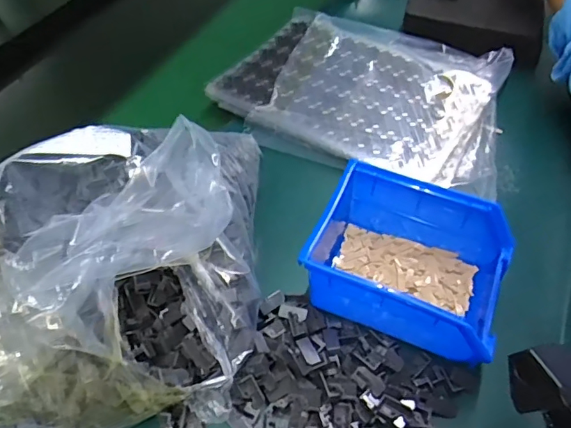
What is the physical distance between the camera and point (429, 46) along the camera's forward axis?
0.579 meters

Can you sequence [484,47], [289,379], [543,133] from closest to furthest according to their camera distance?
1. [289,379]
2. [543,133]
3. [484,47]

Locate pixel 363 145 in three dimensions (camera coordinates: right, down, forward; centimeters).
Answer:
(7.6, -6.7, 47.8)

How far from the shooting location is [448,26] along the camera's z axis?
0.580m

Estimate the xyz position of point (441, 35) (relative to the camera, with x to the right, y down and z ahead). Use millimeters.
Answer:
(188, -215, 586)

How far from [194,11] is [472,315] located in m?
0.550

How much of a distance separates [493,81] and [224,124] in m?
0.306

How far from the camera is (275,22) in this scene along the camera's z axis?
651 mm

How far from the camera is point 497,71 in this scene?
1.819 feet

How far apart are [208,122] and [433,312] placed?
323 mm

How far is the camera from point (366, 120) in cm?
50.8

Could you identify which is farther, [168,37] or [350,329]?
[168,37]

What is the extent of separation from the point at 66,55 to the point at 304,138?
353 mm

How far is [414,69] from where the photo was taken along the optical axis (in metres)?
0.558

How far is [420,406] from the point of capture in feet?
1.070

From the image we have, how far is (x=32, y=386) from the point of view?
276 millimetres

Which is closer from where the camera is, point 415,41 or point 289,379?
point 289,379

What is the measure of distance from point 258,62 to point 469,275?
0.337 m

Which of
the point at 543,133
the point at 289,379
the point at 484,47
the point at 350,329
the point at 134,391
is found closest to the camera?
the point at 134,391

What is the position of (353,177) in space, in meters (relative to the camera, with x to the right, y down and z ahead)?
(0.054, -0.029, 0.389)

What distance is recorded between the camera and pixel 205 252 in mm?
319

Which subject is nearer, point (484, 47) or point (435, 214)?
point (435, 214)

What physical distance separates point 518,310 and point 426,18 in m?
0.369
